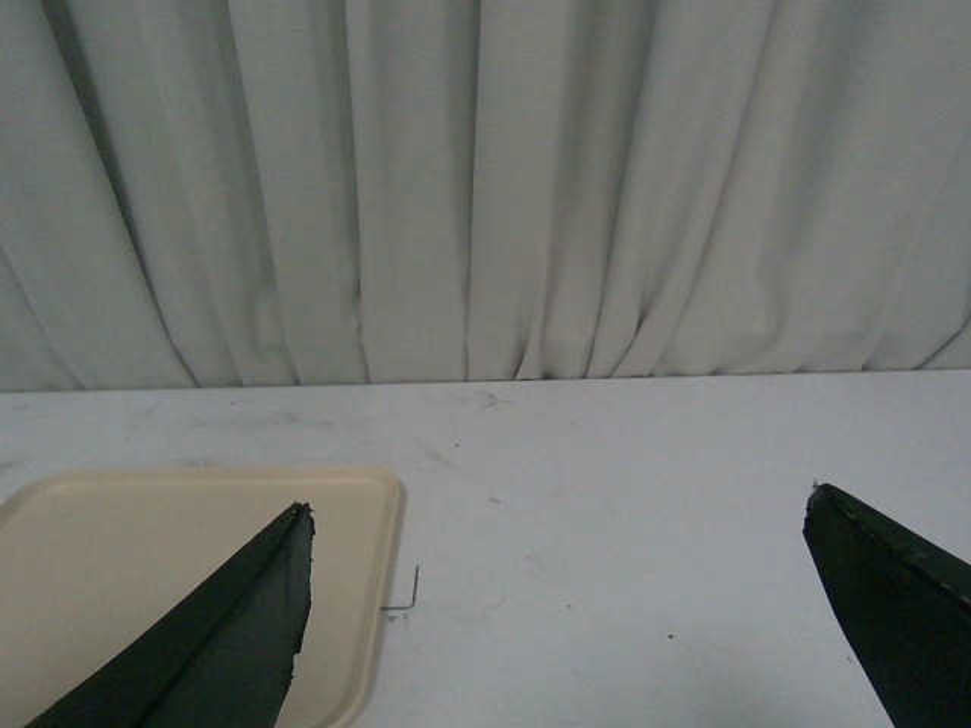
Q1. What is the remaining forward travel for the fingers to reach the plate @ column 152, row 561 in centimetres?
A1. Approximately 21.9 cm.

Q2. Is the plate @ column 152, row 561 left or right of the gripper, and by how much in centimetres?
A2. Best guess: 24.3 cm left.

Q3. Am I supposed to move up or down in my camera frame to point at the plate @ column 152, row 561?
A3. Down from the camera's view.

